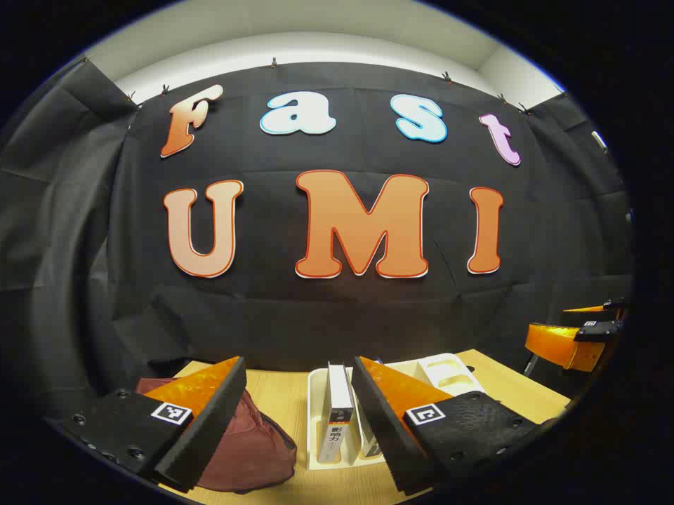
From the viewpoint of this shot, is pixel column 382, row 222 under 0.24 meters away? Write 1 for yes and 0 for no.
0
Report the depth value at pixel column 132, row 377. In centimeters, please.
That's 45.2 centimeters.
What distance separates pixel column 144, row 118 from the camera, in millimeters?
Estimated at 509 millimeters.
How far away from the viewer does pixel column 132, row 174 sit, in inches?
It's roughly 20.3 inches from the lens.
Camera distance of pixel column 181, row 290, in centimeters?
Close to 58.3 centimeters.
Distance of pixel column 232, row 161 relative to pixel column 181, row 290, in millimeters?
I'd say 487 millimeters.
